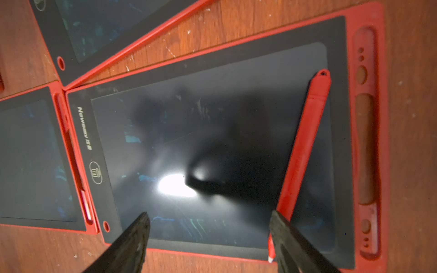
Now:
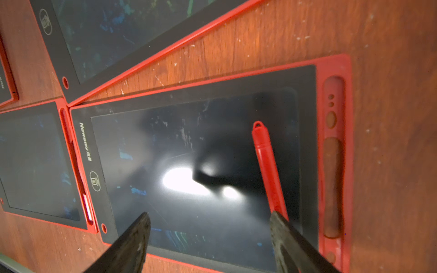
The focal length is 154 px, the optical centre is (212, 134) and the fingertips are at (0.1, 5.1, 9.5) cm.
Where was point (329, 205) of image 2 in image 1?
[362, 169]
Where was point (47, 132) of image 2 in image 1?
[39, 123]
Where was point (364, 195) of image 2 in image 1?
[400, 152]
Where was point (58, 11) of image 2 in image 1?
out of view
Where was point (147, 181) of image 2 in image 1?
[158, 166]
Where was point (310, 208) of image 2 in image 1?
[344, 175]
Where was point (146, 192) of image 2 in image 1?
[156, 178]
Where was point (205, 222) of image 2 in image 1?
[224, 204]
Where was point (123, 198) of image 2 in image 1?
[129, 188]
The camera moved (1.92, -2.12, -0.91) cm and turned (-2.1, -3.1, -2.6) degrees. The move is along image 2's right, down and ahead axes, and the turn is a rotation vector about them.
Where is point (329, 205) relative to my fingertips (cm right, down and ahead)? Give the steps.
Match in image 1: (362, 169)
Lens distortion: small
Corrected for the turn = (362, 169) rotated by (2.1, 3.1, 2.6) degrees = (376, 172)
Parallax in x = 376 − 329 = 47 px
Pixels from centre = 376 − 212 = 164 px
Depth = (focal length × move right − pixels from centre × move ahead) / parallax = (154 × 1.92 − 164 × (-0.91)) / 47 = (295.68 − (-149.24)) / 47 = 444.92 / 47 = 9.5 cm
Right of the camera ≈ 7.2 cm
Down from the camera ≈ 4.1 cm
From the fingertips = (right, down, depth) − fingertips = (7.2, 4.1, 9.5) − (0.1, 5.1, 9.5) = (7.1, -1.0, 0.0) cm
Between the fingers? no
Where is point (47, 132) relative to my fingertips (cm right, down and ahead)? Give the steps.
Match in image 1: (39, 123)
Lens distortion: small
Corrected for the turn = (39, 123) rotated by (2.1, 3.1, 2.6) degrees = (57, 111)
Parallax in y = 111 − 132 = -21 px
Pixels from centre = 111 − 134 = -23 px
Depth = (focal length × move down − pixels from centre × move ahead) / parallax = (154 × (-2.12) − (-23) × (-0.91)) / (-21) = (-326.48 − 20.93) / (-21) = -347.41 / (-21) = 16.5 cm
Right of the camera = (x − centre x) × depth / focal length = (47 − 212) × 16.5 / 154 = -17.7 cm
Down from the camera = (y − centre y) × depth / focal length = (132 − 134) × 16.5 / 154 = -0.2 cm
From the fingertips = (right, down, depth) − fingertips = (-17.7, -0.2, 16.5) − (0.1, 5.1, 9.5) = (-17.8, -5.3, 7.0) cm
Between the fingers? no
